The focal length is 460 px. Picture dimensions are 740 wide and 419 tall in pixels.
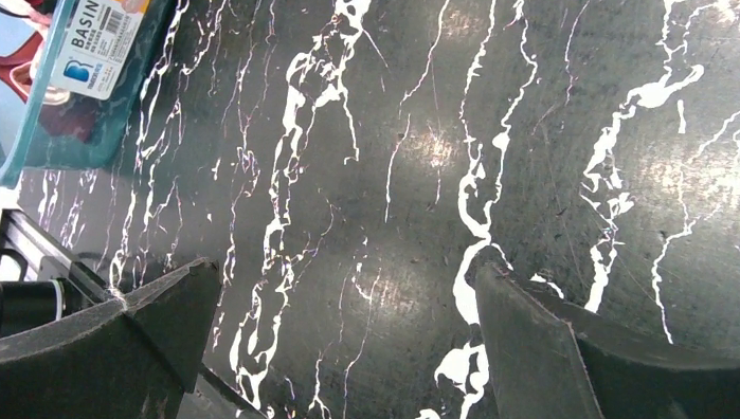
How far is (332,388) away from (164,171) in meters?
0.244

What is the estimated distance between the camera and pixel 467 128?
0.672ft

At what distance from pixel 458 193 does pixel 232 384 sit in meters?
0.194

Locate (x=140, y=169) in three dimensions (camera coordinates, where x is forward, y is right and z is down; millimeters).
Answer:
(411, -207, -36)

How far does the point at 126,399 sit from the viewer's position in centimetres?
9.1

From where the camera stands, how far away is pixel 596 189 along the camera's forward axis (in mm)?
168

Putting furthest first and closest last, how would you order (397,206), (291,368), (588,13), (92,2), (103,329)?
(92,2) > (291,368) > (397,206) > (588,13) > (103,329)

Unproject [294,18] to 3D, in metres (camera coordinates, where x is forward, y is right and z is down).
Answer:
(0.294, -0.048, -0.122)

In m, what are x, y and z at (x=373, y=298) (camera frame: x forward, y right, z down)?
(0.226, 0.002, 0.044)

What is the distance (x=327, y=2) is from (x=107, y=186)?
0.312 meters

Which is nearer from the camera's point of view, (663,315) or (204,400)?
(663,315)

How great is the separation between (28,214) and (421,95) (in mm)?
637

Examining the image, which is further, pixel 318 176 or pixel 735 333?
pixel 318 176

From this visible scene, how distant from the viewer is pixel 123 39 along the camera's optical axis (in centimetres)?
38.7

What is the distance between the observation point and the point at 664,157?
155mm

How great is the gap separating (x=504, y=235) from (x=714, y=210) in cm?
7.0

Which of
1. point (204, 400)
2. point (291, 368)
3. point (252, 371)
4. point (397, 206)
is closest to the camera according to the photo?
point (397, 206)

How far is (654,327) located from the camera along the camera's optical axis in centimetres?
15.1

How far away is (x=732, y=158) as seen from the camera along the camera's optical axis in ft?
0.471

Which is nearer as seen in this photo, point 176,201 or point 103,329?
point 103,329

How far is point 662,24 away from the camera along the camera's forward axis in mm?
161

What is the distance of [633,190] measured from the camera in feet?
0.525

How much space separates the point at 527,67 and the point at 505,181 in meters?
0.048
